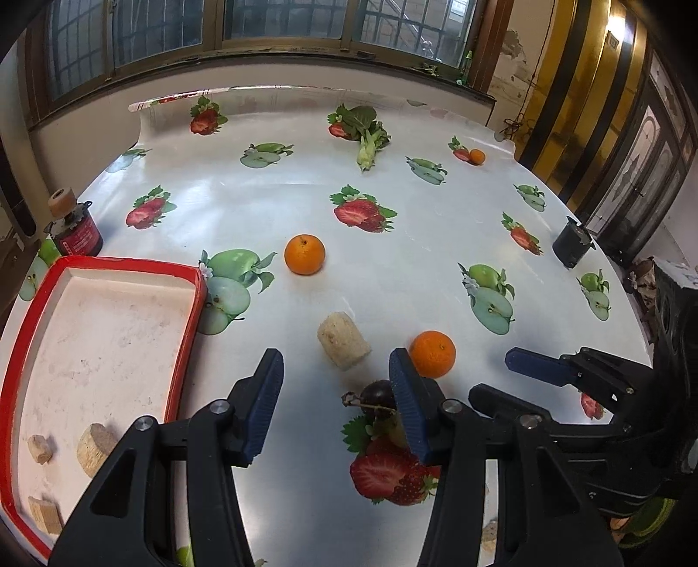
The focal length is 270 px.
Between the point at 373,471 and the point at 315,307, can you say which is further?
the point at 315,307

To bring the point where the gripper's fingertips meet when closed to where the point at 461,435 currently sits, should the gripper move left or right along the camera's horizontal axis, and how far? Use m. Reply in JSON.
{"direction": "right", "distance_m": 0.037}

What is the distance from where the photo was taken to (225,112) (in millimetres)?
401

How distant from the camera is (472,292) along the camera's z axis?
0.838 feet

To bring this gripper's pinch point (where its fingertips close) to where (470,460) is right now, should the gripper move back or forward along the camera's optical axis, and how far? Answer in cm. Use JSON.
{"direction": "back", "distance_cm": 7.8}

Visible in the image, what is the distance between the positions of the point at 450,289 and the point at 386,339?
0.094 meters

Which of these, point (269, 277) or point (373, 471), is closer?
point (373, 471)

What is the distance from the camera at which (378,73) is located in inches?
36.28

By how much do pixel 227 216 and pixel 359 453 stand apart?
263 millimetres

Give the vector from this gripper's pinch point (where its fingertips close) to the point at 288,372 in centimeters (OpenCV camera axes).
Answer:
(-3.4, 2.7, 5.5)

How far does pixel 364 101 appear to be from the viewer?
426mm

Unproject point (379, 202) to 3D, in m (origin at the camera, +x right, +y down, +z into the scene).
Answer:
(0.056, -0.106, 0.325)

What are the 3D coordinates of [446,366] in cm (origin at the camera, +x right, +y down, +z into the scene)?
(8.1, 5.9, 17.9)

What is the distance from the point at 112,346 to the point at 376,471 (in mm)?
228

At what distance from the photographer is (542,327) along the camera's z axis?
240 mm

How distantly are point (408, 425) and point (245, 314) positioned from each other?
6.33 inches

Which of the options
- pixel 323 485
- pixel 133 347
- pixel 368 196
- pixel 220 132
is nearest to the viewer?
pixel 323 485

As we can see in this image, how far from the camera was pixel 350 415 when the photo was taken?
0.562 feet

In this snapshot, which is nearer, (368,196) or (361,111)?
(368,196)

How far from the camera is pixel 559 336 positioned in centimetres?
23.5

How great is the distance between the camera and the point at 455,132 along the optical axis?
1.631 feet

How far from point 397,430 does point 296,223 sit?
0.726ft

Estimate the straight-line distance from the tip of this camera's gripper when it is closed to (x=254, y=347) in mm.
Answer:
87

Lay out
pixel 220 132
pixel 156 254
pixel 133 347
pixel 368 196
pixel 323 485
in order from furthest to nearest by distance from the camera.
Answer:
pixel 220 132
pixel 368 196
pixel 156 254
pixel 133 347
pixel 323 485

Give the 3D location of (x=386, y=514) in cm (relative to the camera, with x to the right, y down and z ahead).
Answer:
(3.4, 15.2, 12.8)

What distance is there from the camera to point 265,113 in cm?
42.0

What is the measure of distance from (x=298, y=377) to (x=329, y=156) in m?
0.339
